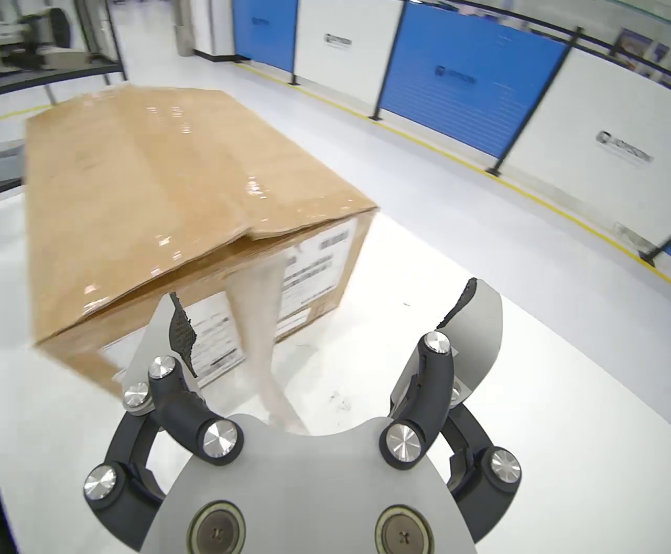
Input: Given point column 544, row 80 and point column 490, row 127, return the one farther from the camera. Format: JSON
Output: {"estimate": "point column 490, row 127"}
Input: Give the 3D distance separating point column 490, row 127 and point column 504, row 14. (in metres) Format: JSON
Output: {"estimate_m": 0.84}
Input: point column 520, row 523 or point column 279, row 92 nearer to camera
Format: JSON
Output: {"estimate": "point column 520, row 523"}
